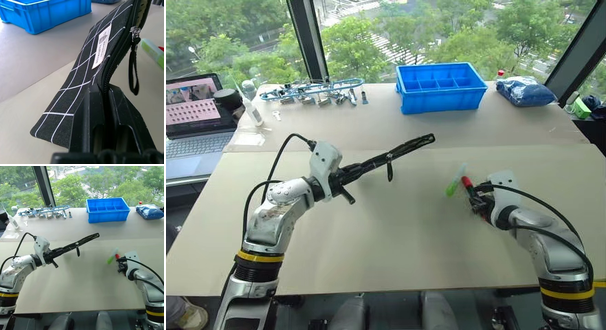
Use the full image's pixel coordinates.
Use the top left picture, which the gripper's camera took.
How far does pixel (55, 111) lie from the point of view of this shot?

150 mm.

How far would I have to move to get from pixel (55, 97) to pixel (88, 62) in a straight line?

64 mm.

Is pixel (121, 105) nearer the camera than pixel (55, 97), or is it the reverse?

Pixel (121, 105).

